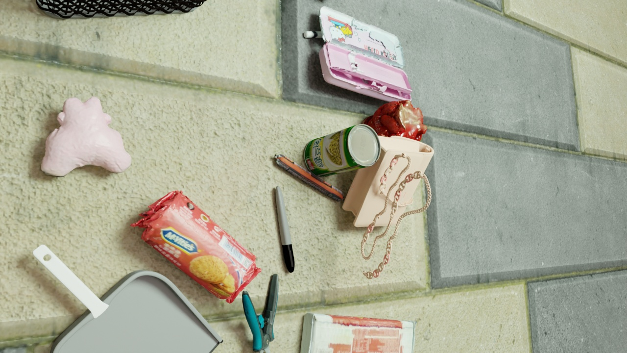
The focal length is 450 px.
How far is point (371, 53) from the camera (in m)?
0.797
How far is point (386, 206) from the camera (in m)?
0.666
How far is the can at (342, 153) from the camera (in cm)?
72.2
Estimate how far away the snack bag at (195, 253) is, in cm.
60.2
